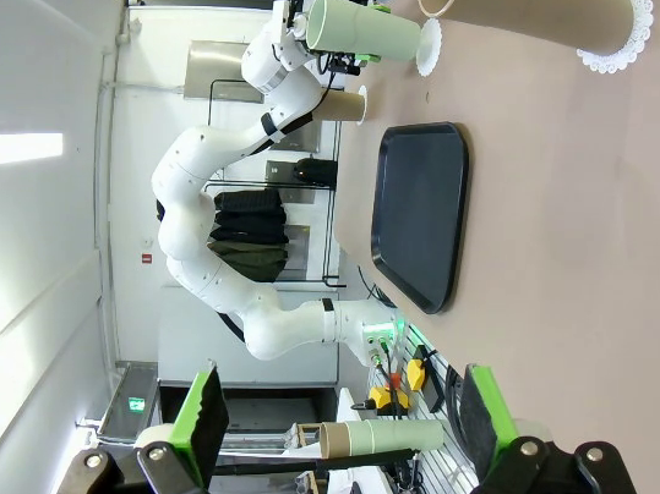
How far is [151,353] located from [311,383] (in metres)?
1.743

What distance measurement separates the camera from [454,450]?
0.788 metres

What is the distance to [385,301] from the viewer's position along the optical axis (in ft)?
3.752

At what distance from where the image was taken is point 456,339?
1.779 feet

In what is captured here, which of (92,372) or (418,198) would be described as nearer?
(418,198)

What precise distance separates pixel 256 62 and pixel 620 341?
0.708 m

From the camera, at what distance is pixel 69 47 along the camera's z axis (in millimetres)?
2553

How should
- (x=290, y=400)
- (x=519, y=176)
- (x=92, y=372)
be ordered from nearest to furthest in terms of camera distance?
1. (x=519, y=176)
2. (x=92, y=372)
3. (x=290, y=400)

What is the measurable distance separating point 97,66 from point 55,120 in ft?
2.737

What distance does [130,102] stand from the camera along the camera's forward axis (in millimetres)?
3610

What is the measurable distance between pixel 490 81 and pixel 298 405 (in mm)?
4657

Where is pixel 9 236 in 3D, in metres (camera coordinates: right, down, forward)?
(-1.861, -0.065, 2.109)

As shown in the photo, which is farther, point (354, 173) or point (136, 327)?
point (136, 327)

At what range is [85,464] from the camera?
0.083 m

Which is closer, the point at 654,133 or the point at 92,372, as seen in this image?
the point at 654,133

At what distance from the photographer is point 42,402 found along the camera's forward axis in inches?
97.41

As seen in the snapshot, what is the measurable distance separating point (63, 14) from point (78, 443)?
10.573ft

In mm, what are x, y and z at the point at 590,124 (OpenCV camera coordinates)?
(217, -103, 316)

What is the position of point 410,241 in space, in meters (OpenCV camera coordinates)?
(0.127, -0.009, 0.692)

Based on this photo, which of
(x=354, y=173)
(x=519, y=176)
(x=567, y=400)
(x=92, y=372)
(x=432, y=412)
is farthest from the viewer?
(x=92, y=372)

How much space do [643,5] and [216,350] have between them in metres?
4.558

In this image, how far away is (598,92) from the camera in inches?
11.99

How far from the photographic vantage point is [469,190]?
52.4 centimetres
